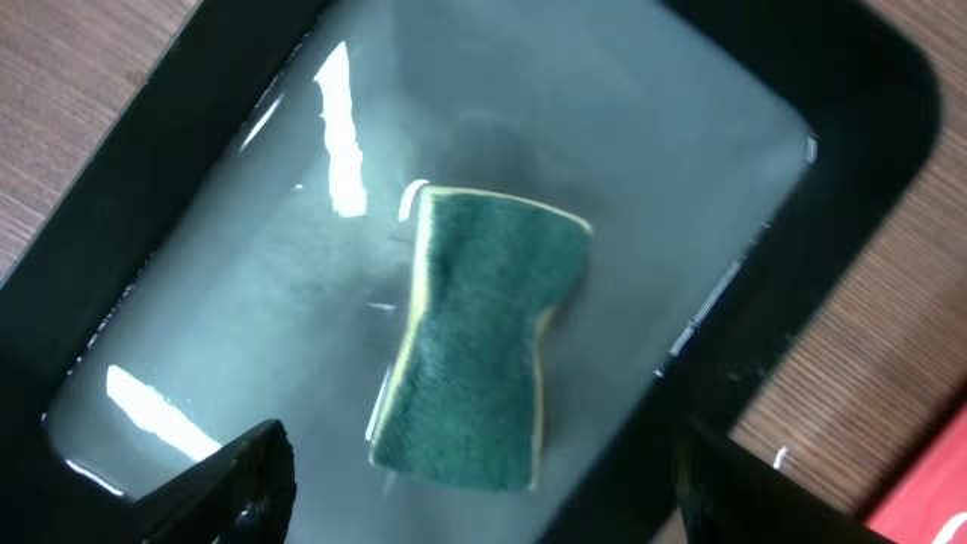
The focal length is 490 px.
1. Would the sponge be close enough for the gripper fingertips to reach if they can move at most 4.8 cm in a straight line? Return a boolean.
false
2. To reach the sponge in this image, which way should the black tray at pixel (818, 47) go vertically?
down
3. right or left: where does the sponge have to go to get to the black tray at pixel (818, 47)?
right
